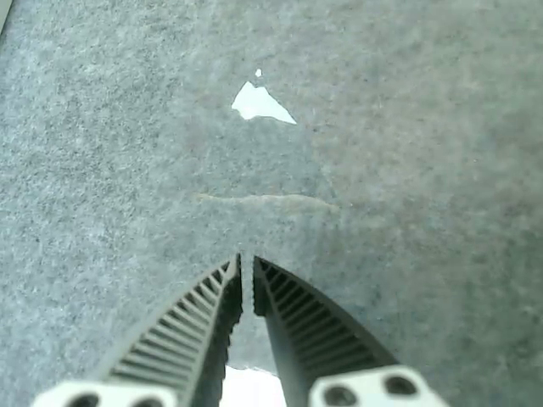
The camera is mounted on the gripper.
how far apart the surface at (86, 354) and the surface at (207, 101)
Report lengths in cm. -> 13.8cm.
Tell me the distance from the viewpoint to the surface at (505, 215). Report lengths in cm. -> 14.9cm.
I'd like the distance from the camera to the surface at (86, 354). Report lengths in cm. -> 18.4cm.
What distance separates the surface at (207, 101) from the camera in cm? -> 20.0cm.
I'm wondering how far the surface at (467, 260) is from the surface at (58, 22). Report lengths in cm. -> 27.2cm.
